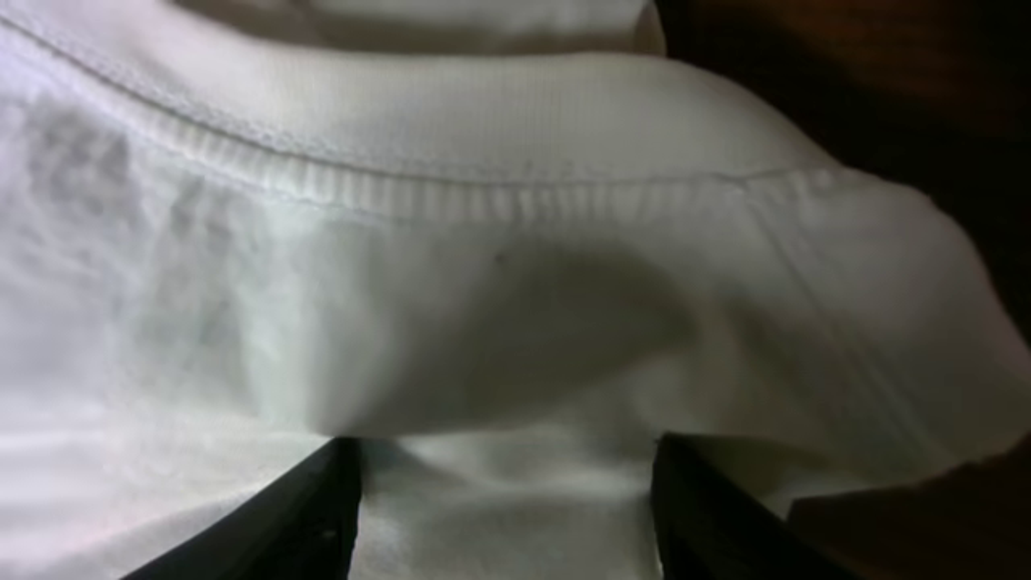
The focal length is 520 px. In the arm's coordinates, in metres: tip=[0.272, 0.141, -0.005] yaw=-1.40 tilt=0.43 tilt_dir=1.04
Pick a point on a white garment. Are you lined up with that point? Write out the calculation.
White garment: pixel (509, 263)
Where the gripper would land: (509, 479)
Offset right in the image ~ 0.000 m
Offset up in the image ~ 0.039 m
Image right, in the arm's axes = (cos(yaw), sin(yaw)) = (cos(-1.40), sin(-1.40)) = (0.170, -0.985)
Image up, in the arm's axes = (-sin(yaw), cos(yaw)) = (0.985, 0.170)
Move = offset right * image right + offset up * image up = 0.000 * (0.170, -0.985) + 0.039 * (0.985, 0.170) = (0.038, 0.007) m
Goal = tip + move = (0.272, 0.141) + (0.038, 0.007) = (0.310, 0.148) m
Length of the move = sqrt(0.038**2 + 0.007**2) = 0.039 m
Lined up (within 0.02 m)? 0.039 >= 0.02, so no
